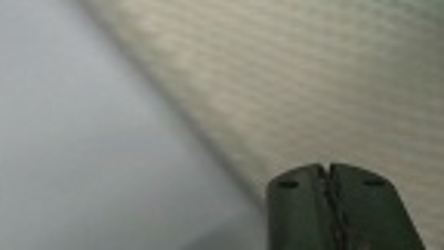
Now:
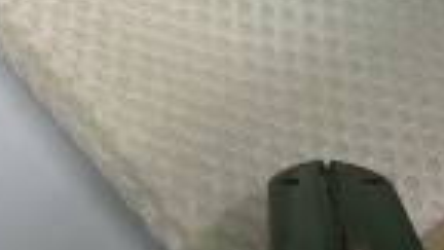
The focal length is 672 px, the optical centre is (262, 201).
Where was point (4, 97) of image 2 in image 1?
[167, 127]
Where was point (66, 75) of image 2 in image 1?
[222, 111]
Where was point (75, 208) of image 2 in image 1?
[230, 223]
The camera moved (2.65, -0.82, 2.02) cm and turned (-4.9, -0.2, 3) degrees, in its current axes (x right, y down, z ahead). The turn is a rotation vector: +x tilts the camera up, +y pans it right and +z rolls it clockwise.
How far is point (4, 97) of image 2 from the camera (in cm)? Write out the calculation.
In image 1: (167, 127)
Lens distortion: small
With the camera's turn undone = (167, 127) rotated by (4.9, 0.2, -3) degrees = (163, 73)
Disparity in x = 163 − 4 = 159 px
Pixels from centre = 163 − 262 = -99 px
Depth = (focal length × move right − pixels from centre × move ahead) ÷ disparity = (672 × 2.65 − (-99) × 2.02) ÷ 159 = (1780.8 − (-199.98)) ÷ 159 = 1980.78 ÷ 159 = 12.5 cm
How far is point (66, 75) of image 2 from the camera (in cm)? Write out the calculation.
In image 1: (222, 111)
Lens distortion: small
With the camera's turn undone = (222, 111) rotated by (4.9, 0.2, -3) degrees = (218, 54)
Disparity in x = 218 − 66 = 152 px
Pixels from centre = 218 − 262 = -44 px
Depth = (focal length × move right − pixels from centre × move ahead) ÷ disparity = (672 × 2.65 − (-44) × 2.02) ÷ 152 = (1780.8 − (-88.88)) ÷ 152 = 1869.68 ÷ 152 = 12.3 cm
